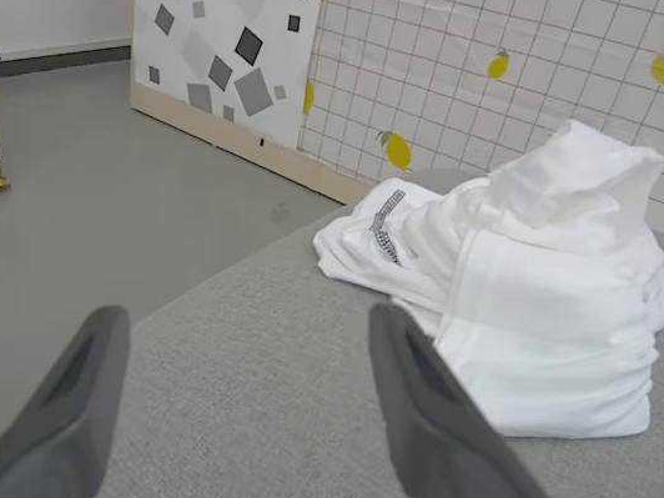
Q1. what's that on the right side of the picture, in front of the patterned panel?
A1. a crumpled white garment

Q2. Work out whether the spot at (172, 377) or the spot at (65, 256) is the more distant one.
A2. The spot at (65, 256)

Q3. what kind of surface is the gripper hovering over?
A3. a grey fabric-like surface

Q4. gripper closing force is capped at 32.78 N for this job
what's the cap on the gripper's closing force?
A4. 32.78 N

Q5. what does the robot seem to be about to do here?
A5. pick up or fold clothing

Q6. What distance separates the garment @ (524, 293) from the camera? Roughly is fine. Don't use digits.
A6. Thirty-four centimetres

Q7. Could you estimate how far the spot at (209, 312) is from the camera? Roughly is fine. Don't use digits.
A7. Thirty-seven centimetres

